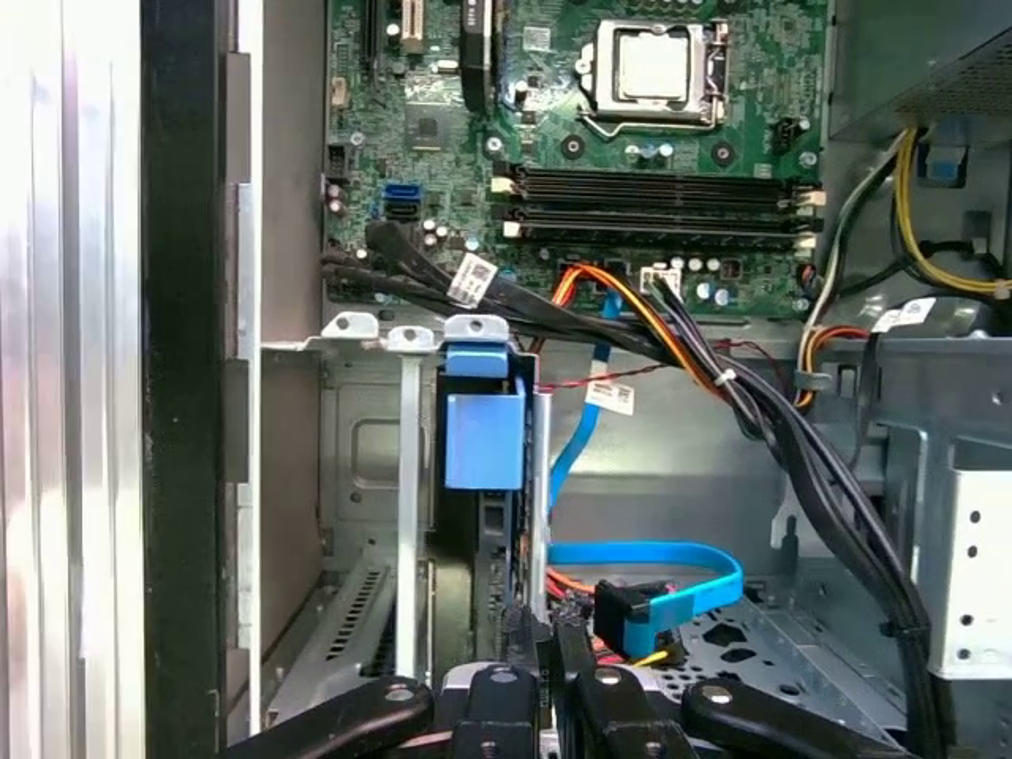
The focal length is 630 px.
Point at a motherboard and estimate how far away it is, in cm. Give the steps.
Location: (638, 138)
Edges: (327, 152), (820, 160)
Size in pixels = sqrt((820 - 327)**2 + (160 - 152)**2) = 493 px
Real size ~ 24.0 cm
Depth = focal length * real size / size in pixels = 630 * 24.0 / 493 = 30.7 cm
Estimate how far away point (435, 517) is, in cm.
17.8
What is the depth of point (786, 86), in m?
0.31
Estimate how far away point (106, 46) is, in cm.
31.3
